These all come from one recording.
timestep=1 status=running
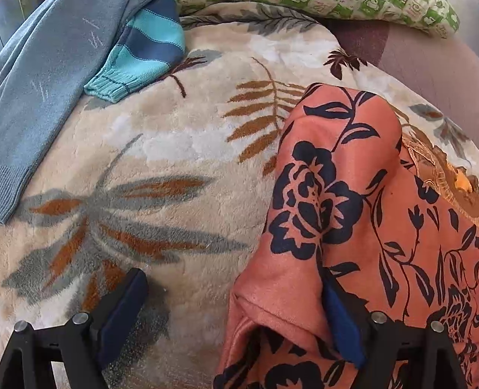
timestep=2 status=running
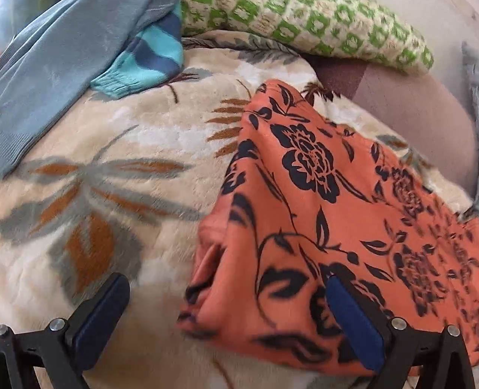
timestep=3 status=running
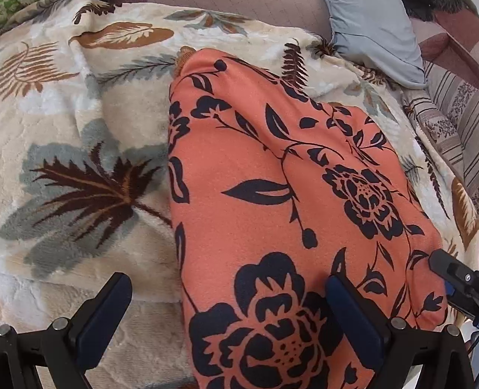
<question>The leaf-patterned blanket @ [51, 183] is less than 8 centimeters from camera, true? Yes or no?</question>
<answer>no</answer>
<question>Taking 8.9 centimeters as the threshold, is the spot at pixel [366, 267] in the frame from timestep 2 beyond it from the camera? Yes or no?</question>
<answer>yes</answer>
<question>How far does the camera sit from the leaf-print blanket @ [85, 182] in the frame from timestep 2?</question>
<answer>14.1 centimeters</answer>
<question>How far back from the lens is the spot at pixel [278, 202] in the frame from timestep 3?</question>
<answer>11.5 centimeters</answer>
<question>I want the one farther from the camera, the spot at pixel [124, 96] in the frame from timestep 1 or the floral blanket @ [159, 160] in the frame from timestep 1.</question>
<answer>the spot at pixel [124, 96] in the frame from timestep 1</answer>
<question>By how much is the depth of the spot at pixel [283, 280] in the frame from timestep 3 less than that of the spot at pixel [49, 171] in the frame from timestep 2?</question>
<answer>4.1 centimeters</answer>
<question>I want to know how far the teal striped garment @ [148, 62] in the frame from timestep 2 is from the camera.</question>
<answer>26.2 centimeters</answer>
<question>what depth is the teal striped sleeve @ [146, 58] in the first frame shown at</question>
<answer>21.7 centimeters</answer>
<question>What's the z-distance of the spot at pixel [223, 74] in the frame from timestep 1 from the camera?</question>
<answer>21.5 centimeters</answer>
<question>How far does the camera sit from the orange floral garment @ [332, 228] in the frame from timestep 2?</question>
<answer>16.0 centimeters</answer>
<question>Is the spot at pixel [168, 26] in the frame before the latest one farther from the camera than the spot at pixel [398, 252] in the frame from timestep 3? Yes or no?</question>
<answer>yes</answer>
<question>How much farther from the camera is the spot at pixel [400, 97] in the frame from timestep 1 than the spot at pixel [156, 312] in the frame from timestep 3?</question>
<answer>17.0 centimeters</answer>
